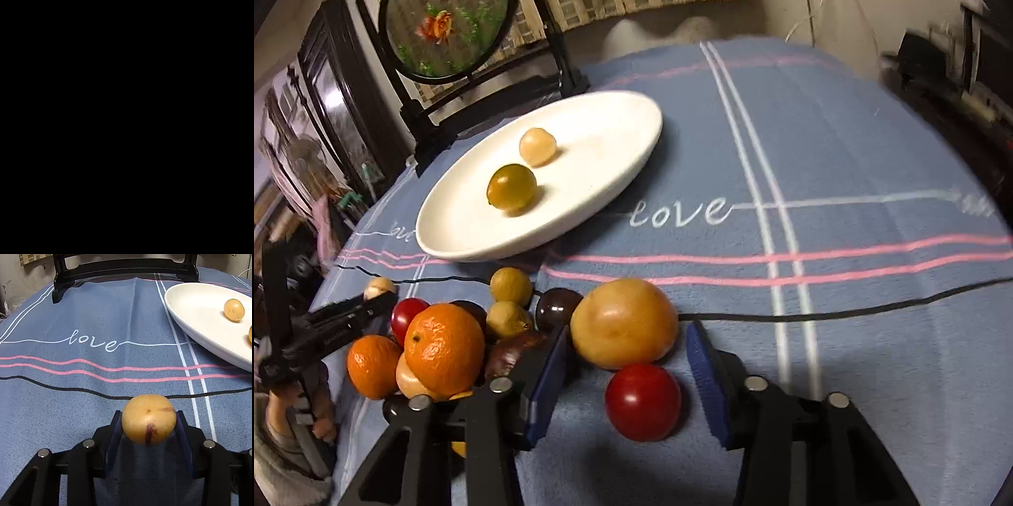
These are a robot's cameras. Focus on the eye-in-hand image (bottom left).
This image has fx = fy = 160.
- Give the depth of the tan round fruit near column 149, row 419 relative to the camera. I need it in m. Answer in JSON.
- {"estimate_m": 0.097}
- I need the width of the tan round fruit near column 149, row 419. I need it in m. Answer in JSON.
- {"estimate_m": 0.037}
- Please tell me whether the white oval plate near column 201, row 333 or the pale fruit near column 234, row 310 is farther from the camera. Answer in JSON.
- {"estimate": "pale fruit"}
